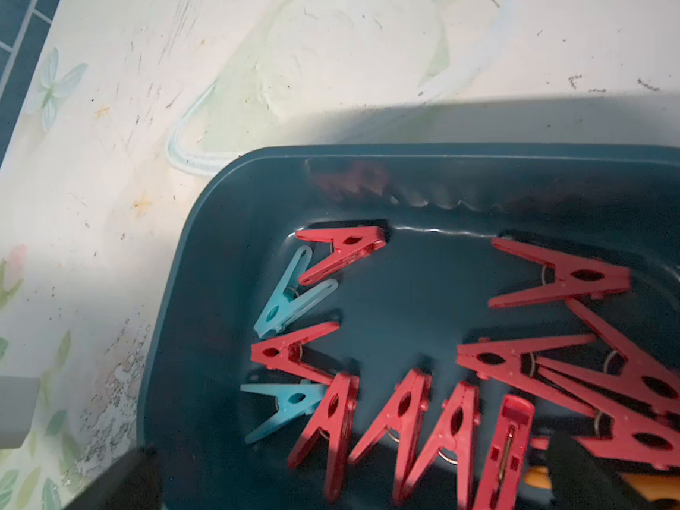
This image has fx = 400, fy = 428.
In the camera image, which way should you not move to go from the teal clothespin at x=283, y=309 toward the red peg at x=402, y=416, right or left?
left
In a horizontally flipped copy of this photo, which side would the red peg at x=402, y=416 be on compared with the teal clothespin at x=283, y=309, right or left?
left
